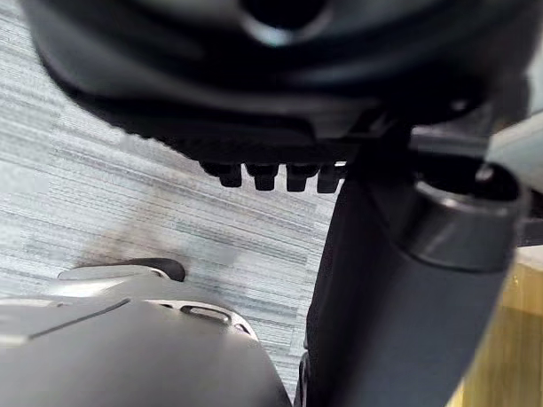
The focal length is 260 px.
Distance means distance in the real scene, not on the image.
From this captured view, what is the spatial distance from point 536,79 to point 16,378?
0.818 metres

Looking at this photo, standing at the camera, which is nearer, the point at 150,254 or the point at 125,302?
the point at 125,302

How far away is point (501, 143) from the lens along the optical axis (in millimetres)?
603

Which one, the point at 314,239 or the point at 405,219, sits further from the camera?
the point at 314,239

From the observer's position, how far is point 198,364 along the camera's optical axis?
0.328 feet

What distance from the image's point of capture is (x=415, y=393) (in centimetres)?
4.5

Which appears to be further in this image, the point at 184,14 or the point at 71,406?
the point at 71,406

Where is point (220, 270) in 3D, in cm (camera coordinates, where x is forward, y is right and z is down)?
(53.3, -10.3, 13.5)

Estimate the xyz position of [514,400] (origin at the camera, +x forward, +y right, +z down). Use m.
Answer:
(0.325, 0.337, 0.273)

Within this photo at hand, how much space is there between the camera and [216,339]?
0.388 feet

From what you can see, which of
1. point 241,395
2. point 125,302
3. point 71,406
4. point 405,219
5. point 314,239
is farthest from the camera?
point 314,239

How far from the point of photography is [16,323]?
111mm

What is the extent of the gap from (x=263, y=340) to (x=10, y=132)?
1.925 ft

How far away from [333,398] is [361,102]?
5.8cm

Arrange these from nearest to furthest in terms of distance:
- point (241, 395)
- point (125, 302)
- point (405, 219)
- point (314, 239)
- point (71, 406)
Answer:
point (405, 219) → point (71, 406) → point (241, 395) → point (125, 302) → point (314, 239)

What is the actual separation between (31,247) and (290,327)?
1.602 feet

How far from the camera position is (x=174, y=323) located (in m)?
0.137

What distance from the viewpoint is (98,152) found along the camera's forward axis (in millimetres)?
508

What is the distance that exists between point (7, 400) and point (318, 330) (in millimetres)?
76

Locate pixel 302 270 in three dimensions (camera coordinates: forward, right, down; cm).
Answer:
(58.5, 7.1, 15.1)

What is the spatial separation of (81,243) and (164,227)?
0.134 m

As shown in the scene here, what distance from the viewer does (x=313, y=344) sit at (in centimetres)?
6.0

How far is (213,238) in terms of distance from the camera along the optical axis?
54.0 centimetres
